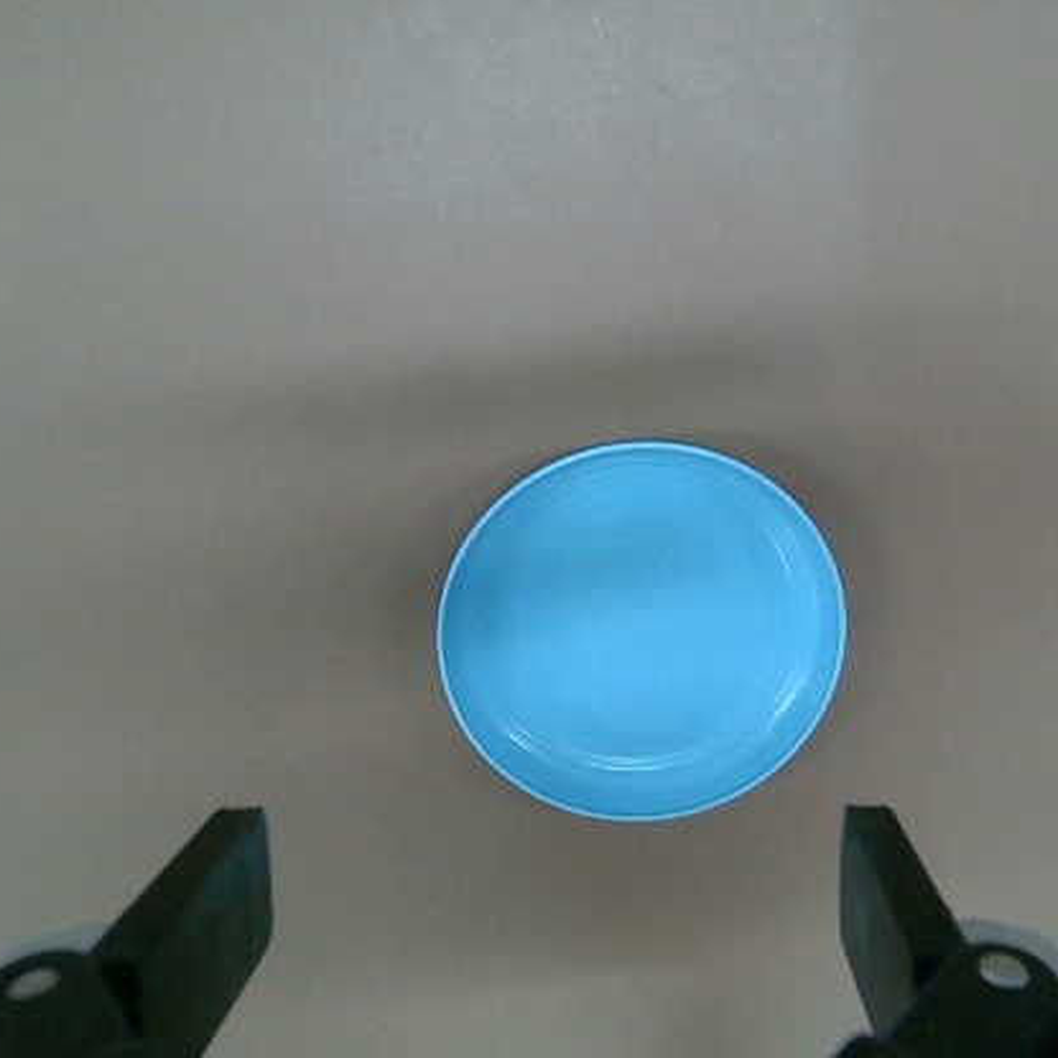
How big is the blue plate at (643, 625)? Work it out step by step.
Actual size ~ 19.8 cm
Edge pixels: (439, 630), (845, 630)
Size in pixels = 845 - 439 = 406 px
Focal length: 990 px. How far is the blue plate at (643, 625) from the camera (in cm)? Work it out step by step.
Depth = focal length * actual size / size in pixels = 990 * 19.8 / 406 = 48.3 cm
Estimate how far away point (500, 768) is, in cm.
48.8
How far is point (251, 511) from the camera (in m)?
0.476
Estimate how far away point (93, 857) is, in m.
0.517
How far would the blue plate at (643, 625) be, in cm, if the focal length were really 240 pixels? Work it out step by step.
Depth = focal length * actual size / size in pixels = 240 * 19.8 / 406 = 11.7 cm
